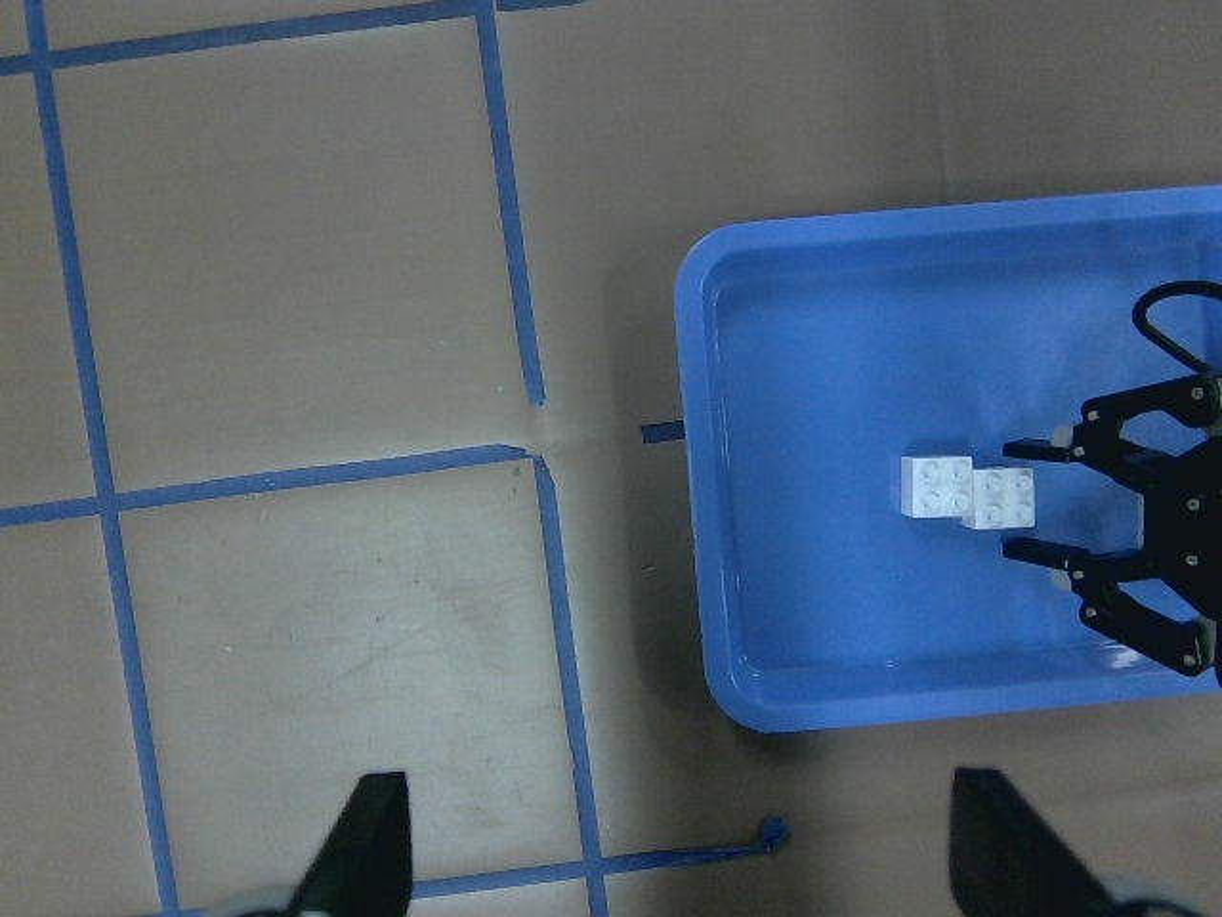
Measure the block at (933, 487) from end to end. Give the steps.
Physical size ≈ 3.5 cm
Edges: (902, 487), (970, 487)
Size in the image = 970 − 902 = 68 px
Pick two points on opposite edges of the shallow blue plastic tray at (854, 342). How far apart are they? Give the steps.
Physical size ≈ 26.4 cm
Edges: (945, 207), (985, 712)
Size in the image = √((985 − 945)² + (712 − 207)²) = 507 px
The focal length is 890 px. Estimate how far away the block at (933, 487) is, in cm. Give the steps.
Depth = focal length × physical size / size in the image = 890 × 3.5 / 68 = 45.8 cm
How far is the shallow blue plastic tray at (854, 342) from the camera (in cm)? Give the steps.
Depth = focal length × physical size / size in the image = 890 × 26.4 / 507 = 46.3 cm
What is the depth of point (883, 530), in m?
0.492
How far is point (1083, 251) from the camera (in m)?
0.484
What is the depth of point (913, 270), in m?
0.484
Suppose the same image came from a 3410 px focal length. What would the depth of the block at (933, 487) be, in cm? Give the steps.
Depth = focal length × physical size / size in the image = 3410 × 3.5 / 68 = 175.5 cm
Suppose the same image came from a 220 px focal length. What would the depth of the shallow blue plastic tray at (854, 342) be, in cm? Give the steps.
Depth = focal length × physical size / size in the image = 220 × 26.4 / 507 = 11.5 cm
